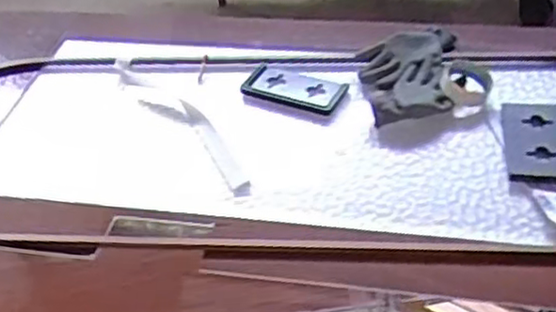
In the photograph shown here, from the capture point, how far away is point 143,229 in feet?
3.546

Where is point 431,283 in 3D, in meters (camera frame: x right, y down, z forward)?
(0.207, 0.172, 0.944)

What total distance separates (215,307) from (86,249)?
0.624 metres

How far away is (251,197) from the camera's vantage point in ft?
3.542

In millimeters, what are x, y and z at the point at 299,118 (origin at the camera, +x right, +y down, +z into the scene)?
(37, -63, 1211)

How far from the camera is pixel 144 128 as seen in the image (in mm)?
1261

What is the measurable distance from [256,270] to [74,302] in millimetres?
717

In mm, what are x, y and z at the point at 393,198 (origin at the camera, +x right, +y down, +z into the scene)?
(173, 64, 1053)

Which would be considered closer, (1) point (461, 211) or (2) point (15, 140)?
(1) point (461, 211)

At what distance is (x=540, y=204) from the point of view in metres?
1.018

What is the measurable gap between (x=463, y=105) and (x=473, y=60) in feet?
0.443

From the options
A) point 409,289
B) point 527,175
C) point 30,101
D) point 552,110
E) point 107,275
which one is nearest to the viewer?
point 409,289

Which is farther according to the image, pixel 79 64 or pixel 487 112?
pixel 79 64

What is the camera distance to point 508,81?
125.1 cm

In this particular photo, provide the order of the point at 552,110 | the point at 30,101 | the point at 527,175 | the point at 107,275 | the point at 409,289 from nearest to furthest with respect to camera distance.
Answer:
the point at 409,289, the point at 527,175, the point at 552,110, the point at 30,101, the point at 107,275

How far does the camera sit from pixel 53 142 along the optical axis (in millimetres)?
1265

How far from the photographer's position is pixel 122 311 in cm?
157.5

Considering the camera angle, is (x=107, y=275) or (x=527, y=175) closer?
(x=527, y=175)

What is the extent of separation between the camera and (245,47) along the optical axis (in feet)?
4.575

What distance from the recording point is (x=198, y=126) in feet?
4.059

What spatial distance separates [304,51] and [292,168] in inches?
13.26

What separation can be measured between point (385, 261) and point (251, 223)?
0.689 feet

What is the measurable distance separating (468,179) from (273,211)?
30.2 cm
